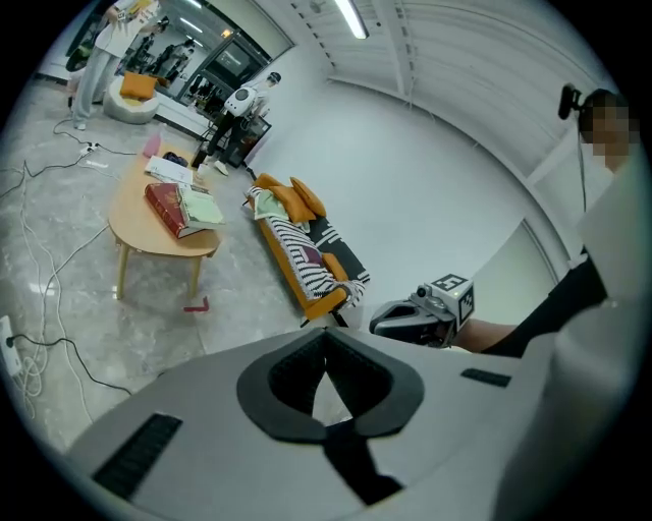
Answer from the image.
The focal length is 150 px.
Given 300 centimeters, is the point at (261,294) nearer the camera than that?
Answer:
Yep.
